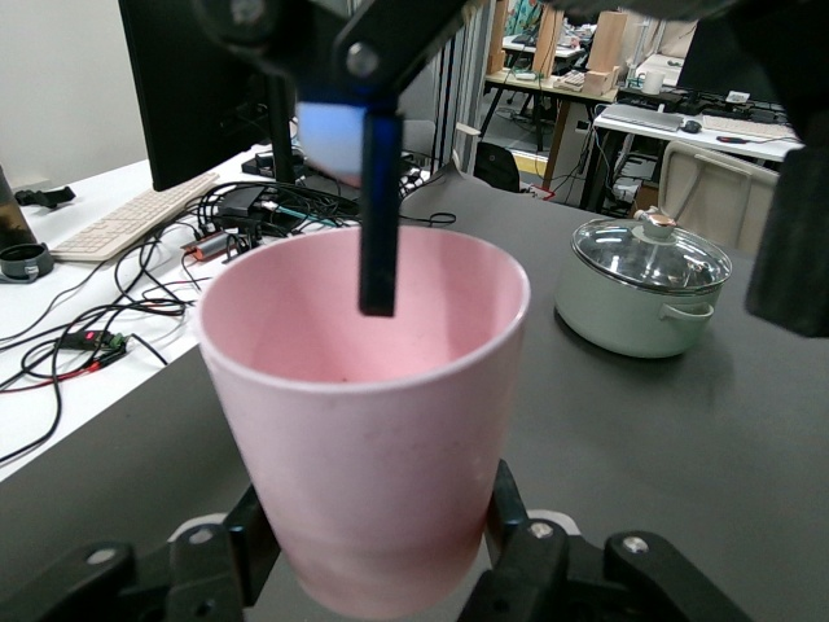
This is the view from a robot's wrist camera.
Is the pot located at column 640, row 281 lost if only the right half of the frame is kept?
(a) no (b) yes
a
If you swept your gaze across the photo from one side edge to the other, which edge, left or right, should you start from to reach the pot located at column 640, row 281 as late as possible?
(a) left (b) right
a
